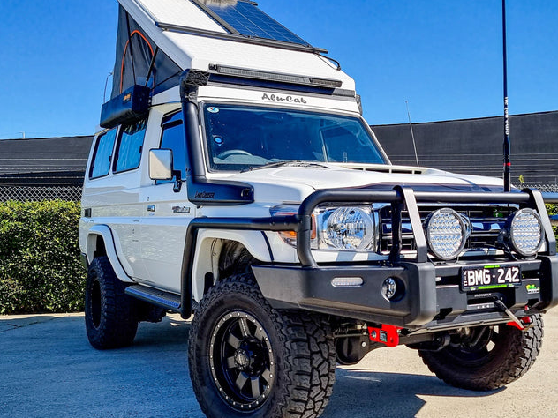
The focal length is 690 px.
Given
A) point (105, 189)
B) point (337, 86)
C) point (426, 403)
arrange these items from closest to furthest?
point (426, 403), point (337, 86), point (105, 189)

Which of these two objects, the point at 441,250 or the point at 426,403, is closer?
the point at 441,250

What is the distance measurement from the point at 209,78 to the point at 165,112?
21.7 inches

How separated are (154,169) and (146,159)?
1.02 metres

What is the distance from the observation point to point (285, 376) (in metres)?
3.65

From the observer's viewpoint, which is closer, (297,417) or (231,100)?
(297,417)

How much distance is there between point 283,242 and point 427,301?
0.84 metres

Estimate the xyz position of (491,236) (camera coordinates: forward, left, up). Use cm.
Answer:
(390, -122, -16)

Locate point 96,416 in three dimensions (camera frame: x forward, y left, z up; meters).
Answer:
(4.55, 1.17, -1.34)

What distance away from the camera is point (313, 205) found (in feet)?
11.3

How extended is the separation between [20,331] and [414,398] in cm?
516

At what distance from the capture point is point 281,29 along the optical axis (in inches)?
263

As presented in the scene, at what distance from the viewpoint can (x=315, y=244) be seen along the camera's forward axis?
3.60m

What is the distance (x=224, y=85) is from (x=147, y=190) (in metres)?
1.11

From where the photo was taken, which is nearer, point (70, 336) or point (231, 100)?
point (231, 100)

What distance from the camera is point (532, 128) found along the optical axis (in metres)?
14.1

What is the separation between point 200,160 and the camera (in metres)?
4.73

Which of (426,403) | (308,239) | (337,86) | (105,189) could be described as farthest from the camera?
(105,189)

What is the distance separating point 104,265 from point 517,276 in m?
4.21

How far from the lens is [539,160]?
12.9m

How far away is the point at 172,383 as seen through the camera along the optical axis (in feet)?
17.9

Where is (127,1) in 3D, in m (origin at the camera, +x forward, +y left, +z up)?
(6.46, 1.40, 1.93)

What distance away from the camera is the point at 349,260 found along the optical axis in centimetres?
359
